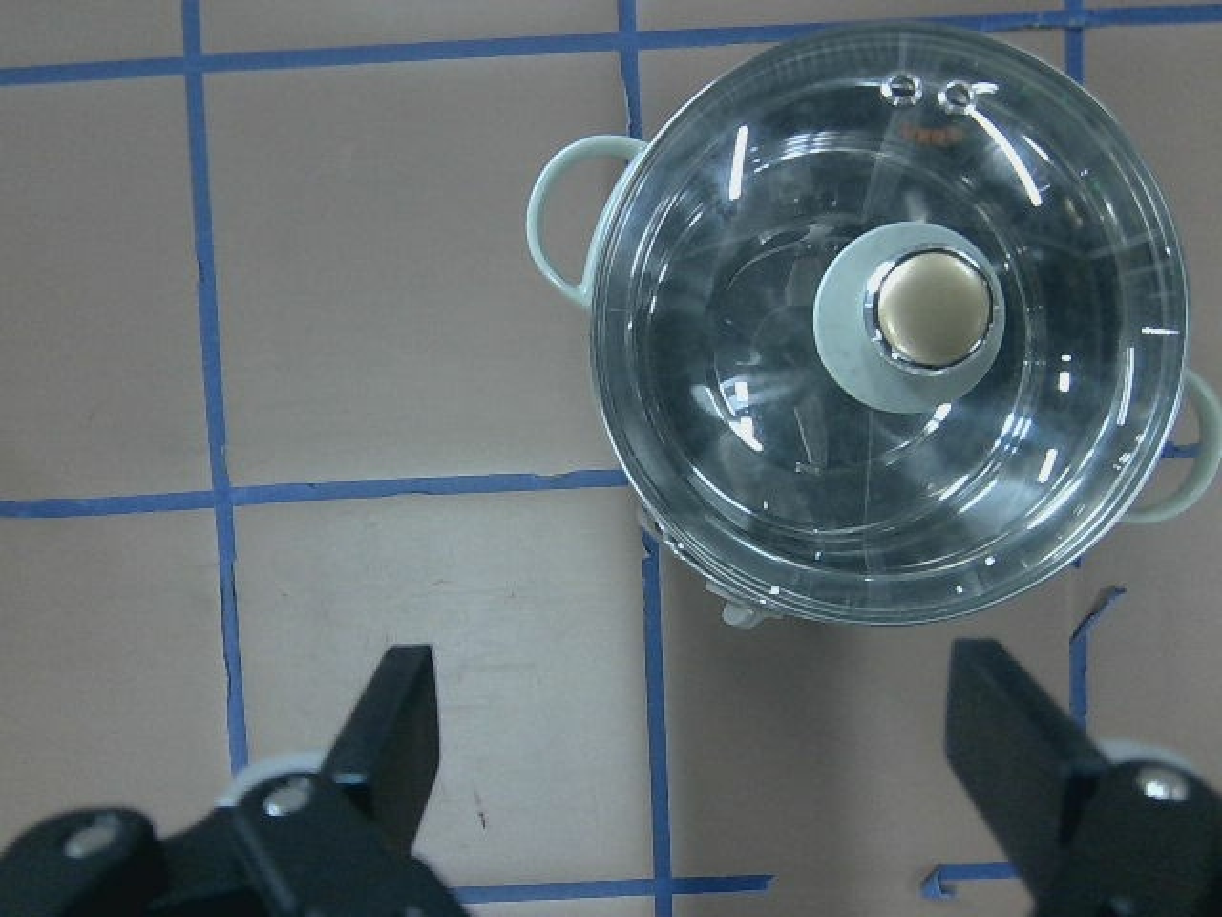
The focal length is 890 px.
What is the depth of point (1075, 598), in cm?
49.8
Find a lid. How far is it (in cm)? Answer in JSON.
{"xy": [892, 297], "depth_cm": 30.0}
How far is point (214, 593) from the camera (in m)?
0.502
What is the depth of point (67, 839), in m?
0.092
